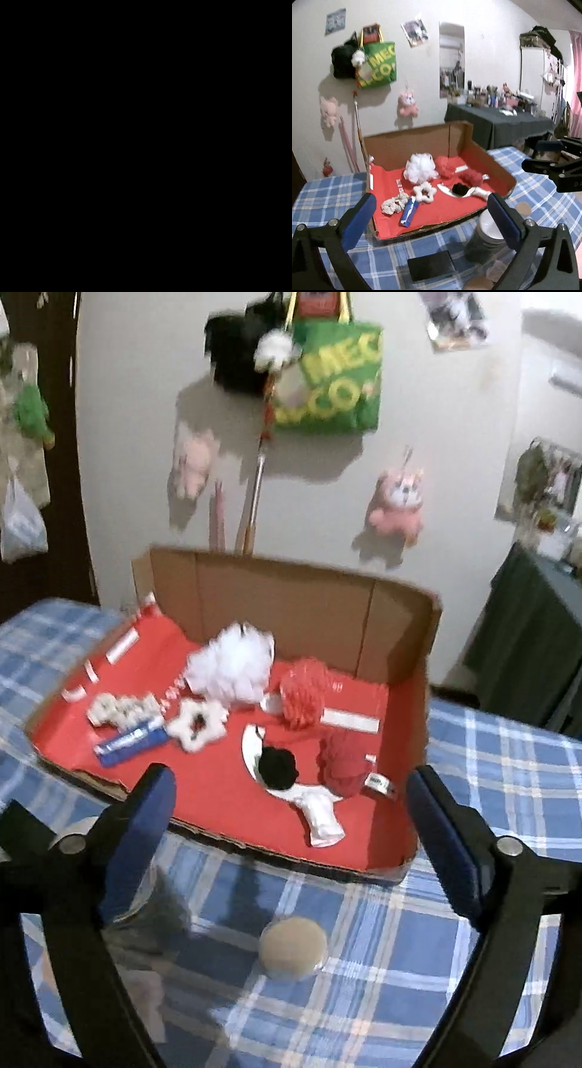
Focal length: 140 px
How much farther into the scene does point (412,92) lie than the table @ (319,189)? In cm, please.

88.2

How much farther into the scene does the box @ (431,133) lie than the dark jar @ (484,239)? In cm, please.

30.5

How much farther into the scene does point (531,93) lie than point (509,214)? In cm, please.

142.4

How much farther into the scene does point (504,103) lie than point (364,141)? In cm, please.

98.4

